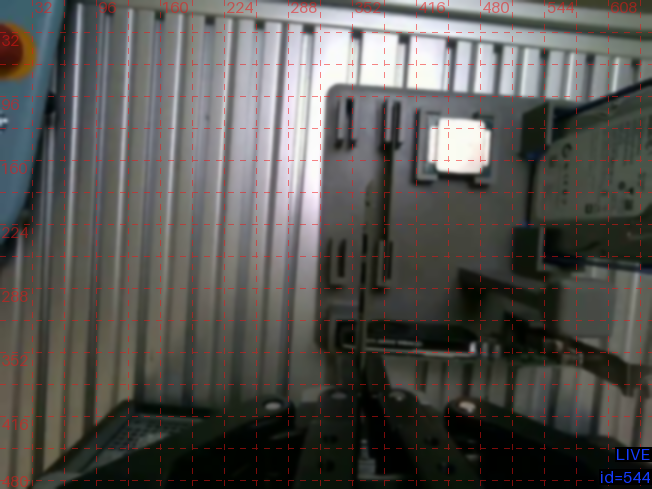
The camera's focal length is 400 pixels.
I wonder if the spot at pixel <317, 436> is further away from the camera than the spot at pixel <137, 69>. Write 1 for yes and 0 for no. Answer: 0
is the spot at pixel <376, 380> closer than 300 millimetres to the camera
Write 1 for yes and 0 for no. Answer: 1
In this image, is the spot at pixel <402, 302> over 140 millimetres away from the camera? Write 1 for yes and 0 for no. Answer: 1
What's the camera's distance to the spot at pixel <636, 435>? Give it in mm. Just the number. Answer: 359
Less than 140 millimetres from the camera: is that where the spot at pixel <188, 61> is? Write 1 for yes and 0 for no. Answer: 0
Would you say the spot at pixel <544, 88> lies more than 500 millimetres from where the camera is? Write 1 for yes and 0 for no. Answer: 0
